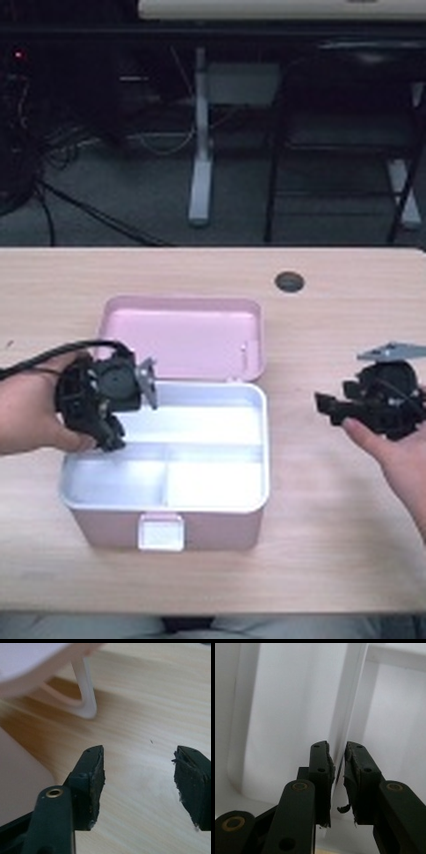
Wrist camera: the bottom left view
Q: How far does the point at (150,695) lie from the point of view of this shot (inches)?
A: 9.8 inches
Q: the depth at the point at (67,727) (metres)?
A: 0.253 metres
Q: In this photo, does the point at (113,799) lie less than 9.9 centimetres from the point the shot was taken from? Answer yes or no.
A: no
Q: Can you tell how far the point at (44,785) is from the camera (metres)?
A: 0.190 metres
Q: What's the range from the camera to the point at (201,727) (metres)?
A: 0.208 metres
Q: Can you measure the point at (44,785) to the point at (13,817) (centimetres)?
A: 3.6 centimetres
